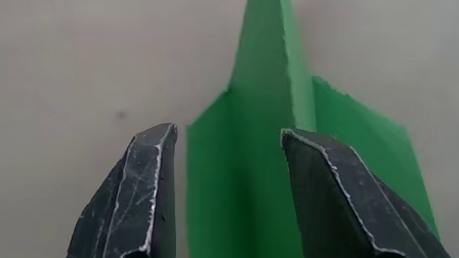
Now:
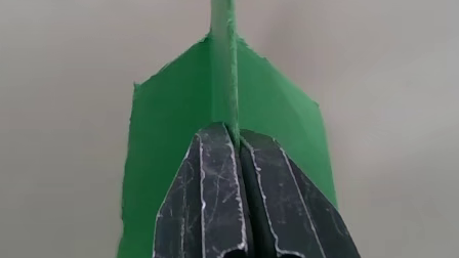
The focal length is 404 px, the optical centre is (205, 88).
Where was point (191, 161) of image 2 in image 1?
on the gripper
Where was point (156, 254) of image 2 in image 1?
on the gripper
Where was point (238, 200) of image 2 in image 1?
on the gripper
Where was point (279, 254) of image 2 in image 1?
on the gripper
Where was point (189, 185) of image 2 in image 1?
on the gripper
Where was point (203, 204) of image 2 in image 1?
on the gripper
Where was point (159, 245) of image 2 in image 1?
on the gripper
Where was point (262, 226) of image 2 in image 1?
on the gripper
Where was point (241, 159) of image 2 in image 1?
on the gripper
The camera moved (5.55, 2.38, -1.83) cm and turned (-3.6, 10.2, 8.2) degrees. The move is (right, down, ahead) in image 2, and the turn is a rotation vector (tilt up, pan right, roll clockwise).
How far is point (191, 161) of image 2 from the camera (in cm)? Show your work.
Match in image 1: it moves with the camera, so can't triangulate
Depth ≈ 7.6 cm
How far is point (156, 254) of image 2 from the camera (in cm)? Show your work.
Match in image 1: it moves with the camera, so can't triangulate
Depth ≈ 6.1 cm
